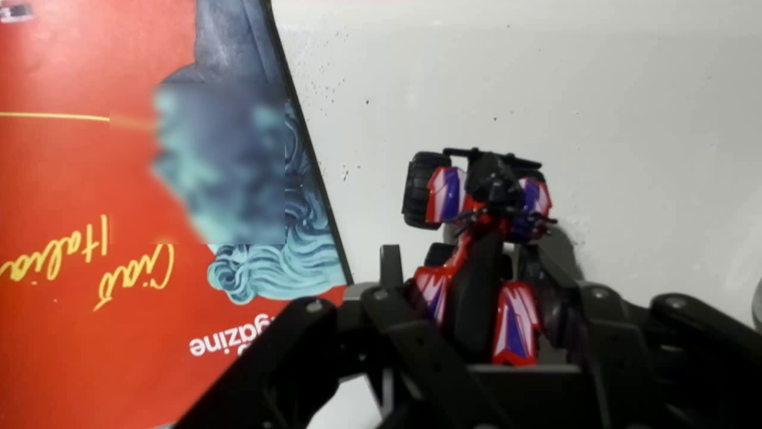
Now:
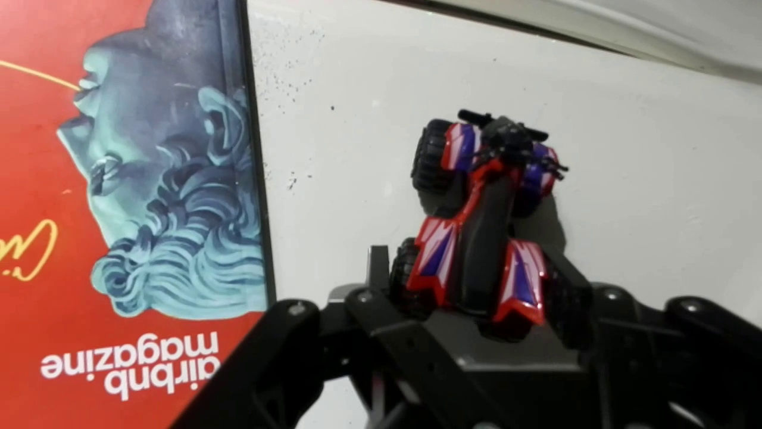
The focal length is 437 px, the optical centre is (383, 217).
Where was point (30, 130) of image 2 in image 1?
[129, 170]
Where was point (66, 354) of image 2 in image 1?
[205, 337]
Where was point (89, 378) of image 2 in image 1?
[226, 352]
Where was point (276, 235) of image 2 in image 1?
[340, 221]
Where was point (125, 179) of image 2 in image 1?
[213, 197]
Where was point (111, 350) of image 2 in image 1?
[236, 330]
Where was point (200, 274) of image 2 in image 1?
[289, 264]
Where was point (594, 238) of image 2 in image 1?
[612, 180]
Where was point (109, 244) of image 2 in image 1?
[214, 251]
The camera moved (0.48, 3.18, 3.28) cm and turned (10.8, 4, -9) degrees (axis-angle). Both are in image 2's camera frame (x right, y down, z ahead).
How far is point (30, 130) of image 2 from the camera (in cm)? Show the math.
Match in image 1: (129, 170)
Lens distortion: small
With the camera's turn undone = (129, 170) rotated by (-10.8, -4, 9) degrees = (94, 209)
Parallax in y = 209 - 130 = 79 px
Pixels from centre = 209 - 217 = -8 px
Depth = (focal length · move down - pixels from centre · move ahead) / parallax = (437 · 3.18 - (-8) · 3.28) / 79 = (1389.66 - (-26.24)) / 79 = 1415.9 / 79 = 17.9 cm
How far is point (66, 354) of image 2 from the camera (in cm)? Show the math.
Match in image 1: (205, 337)
Lens distortion: small
With the camera's turn undone = (205, 337) rotated by (-10.8, -4, 9) degrees = (129, 401)
Parallax in x = 129 - 66 = 63 px
Pixels from centre = 129 - 383 = -254 px
Depth = (focal length · move right - pixels from centre · move ahead) / parallax = (437 · 0.48 - (-254) · 3.28) / 63 = (209.76 - (-833.12)) / 63 = 1042.88 / 63 = 16.6 cm
